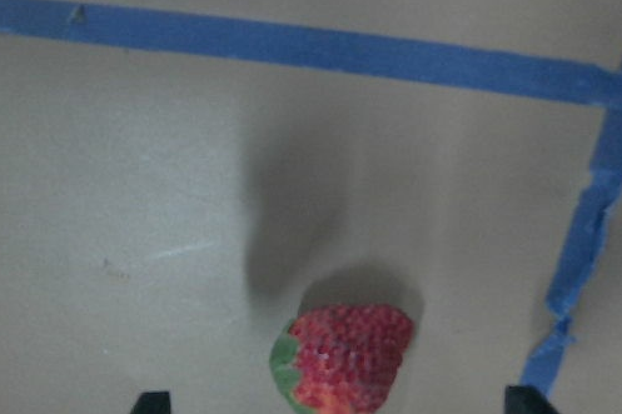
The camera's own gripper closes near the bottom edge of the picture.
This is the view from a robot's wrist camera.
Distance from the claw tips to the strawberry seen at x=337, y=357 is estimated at 0.022 m.
